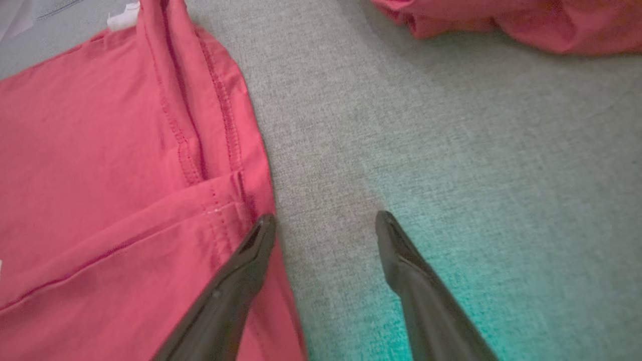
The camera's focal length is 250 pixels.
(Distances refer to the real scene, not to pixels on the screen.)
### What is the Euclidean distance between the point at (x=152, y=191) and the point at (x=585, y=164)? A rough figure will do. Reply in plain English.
They're about 187 mm apart.

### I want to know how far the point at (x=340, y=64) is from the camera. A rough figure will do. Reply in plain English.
I'd estimate 126 mm.

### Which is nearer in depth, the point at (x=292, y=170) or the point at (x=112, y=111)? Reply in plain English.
Should be the point at (x=292, y=170).

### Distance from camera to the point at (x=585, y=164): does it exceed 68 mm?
yes

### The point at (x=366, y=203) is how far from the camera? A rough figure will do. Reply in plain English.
It's about 102 mm away.

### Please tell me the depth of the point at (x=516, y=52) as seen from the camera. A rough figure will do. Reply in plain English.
117 mm.

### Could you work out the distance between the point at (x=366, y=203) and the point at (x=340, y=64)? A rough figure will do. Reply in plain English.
Close to 75 mm.

